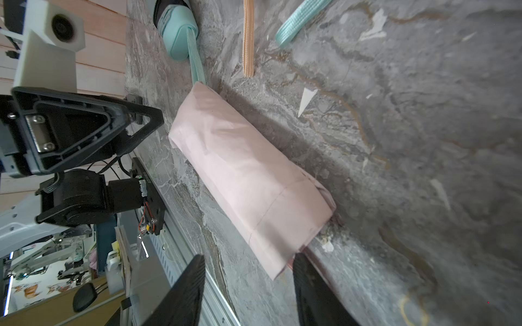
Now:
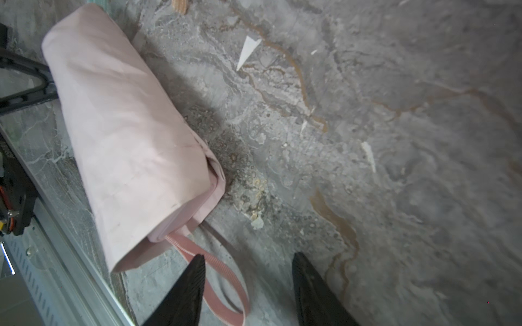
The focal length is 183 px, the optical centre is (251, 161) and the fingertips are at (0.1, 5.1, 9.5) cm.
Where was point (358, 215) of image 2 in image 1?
[433, 251]
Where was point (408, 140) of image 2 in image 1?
[489, 178]
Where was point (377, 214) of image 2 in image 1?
[457, 253]
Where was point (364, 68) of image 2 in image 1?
[426, 107]
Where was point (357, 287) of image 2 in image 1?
[440, 324]
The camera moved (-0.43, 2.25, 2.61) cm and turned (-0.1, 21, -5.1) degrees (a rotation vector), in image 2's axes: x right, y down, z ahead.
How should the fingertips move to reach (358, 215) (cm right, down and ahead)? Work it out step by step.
In image 1: (433, 251)
Lens distortion: small
With the camera's turn undone = (433, 251) rotated by (0.1, -21, 5.1) degrees = (326, 241)
Disparity in x = 326 - 358 = -32 px
Pixels from centre = 326 - 251 = 75 px
Depth = (focal length × move right - pixels from centre × move ahead) / disparity = (183 × (-0.43) - 75 × 2.61) / (-32) = (-78.69 - 195.75) / (-32) = -274.44 / (-32) = 8.6 cm
Right of the camera = (x - centre x) × depth / focal length = (358 - 251) × 8.6 / 183 = 5.0 cm
Down from the camera = (y - centre y) × depth / focal length = (215 - 161) × 8.6 / 183 = 2.5 cm
Offset = (right, down, depth) - fingertips = (5.0, 2.5, 8.6) - (0.1, 5.1, 9.5) = (4.9, -2.6, -0.9) cm
Between the fingers? no
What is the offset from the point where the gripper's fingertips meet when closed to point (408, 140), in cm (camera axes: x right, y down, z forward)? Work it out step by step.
In image 1: (489, 178)
Lens distortion: small
With the camera's turn undone = (489, 178) rotated by (0.1, -21, 5.1) degrees = (361, 186)
Disparity in x = 361 - 408 = -47 px
Pixels from centre = 361 - 251 = 110 px
Depth = (focal length × move right - pixels from centre × move ahead) / disparity = (183 × (-0.43) - 110 × 2.61) / (-47) = (-78.69 - 287.1) / (-47) = -365.79 / (-47) = 7.8 cm
Right of the camera = (x - centre x) × depth / focal length = (408 - 251) × 7.8 / 183 = 6.7 cm
Down from the camera = (y - centre y) × depth / focal length = (140 - 161) × 7.8 / 183 = -0.9 cm
Offset = (right, down, depth) - fingertips = (6.7, -0.9, 7.8) - (0.1, 5.1, 9.5) = (6.6, -6.0, -1.7) cm
Between the fingers? no
